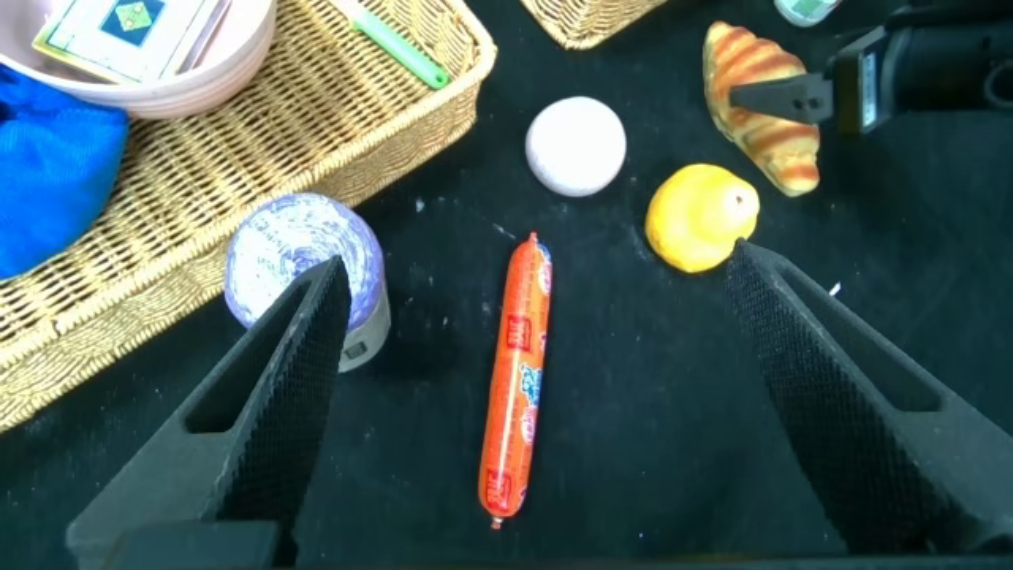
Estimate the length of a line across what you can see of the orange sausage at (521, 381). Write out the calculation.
Physical span ≈ 2.9 cm
Opposite edges: (492, 377), (541, 384)
Span in the image = √((541 - 492)² + (384 - 377)²) = 49 px
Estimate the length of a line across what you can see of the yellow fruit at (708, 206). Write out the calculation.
Physical span ≈ 7.0 cm
Opposite edges: (660, 255), (737, 178)
Span in the image = √((737 - 660)² + (255 - 178)²) = 109 px
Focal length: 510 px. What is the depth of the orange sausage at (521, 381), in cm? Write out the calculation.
Depth = focal length · physical span / span in the image = 510 · 2.9 / 49 = 30.2 cm
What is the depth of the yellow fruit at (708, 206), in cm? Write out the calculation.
Depth = focal length · physical span / span in the image = 510 · 7.0 / 109 = 32.8 cm
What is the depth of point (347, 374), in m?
0.305
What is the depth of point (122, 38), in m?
0.278
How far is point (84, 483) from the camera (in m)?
0.265
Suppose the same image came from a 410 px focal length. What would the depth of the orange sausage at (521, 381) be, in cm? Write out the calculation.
Depth = focal length · physical span / span in the image = 410 · 2.9 / 49 = 24.3 cm
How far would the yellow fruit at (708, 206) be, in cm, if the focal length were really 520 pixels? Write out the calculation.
Depth = focal length · physical span / span in the image = 520 · 7.0 / 109 = 33.4 cm
